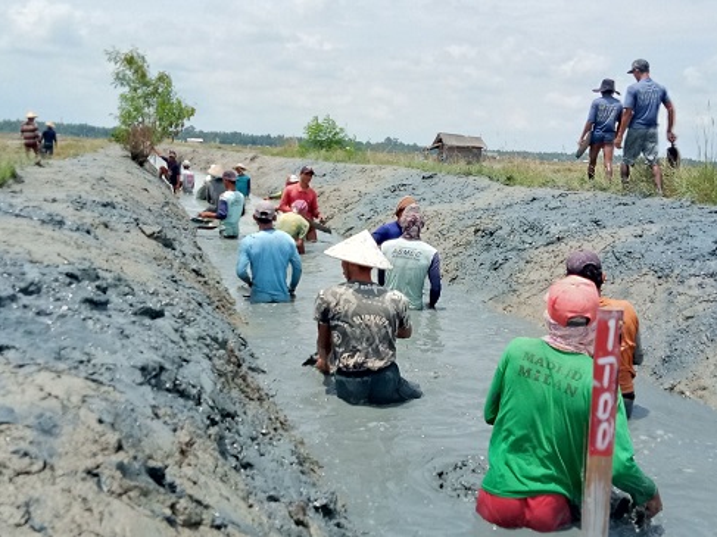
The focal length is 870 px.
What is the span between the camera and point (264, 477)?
14.4ft

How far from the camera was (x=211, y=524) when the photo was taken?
10.7ft

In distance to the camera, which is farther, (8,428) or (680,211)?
(680,211)

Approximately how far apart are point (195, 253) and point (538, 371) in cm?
765

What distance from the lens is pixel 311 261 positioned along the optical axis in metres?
14.8

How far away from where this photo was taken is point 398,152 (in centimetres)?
3592

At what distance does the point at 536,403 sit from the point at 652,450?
7.53ft

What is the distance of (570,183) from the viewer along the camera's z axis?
1575 centimetres

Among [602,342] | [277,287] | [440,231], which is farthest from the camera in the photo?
[440,231]

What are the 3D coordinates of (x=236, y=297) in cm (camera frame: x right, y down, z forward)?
(-156, 38, 1109)

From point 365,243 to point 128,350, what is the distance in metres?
2.64

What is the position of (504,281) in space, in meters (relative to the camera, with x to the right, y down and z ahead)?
(2.09, 0.19, 12.40)

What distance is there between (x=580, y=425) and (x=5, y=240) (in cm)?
434

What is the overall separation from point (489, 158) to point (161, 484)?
43550mm

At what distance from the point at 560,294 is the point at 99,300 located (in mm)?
2810

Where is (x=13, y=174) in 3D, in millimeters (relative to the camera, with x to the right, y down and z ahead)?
(-4506, -1233, 11426)

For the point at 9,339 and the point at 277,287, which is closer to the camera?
the point at 9,339

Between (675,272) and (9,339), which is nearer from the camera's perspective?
(9,339)

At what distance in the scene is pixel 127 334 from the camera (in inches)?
194

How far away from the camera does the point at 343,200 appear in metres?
23.3

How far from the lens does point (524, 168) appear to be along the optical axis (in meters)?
20.1

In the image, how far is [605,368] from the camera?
297 cm

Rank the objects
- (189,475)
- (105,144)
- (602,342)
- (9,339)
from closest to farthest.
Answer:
(602,342), (189,475), (9,339), (105,144)
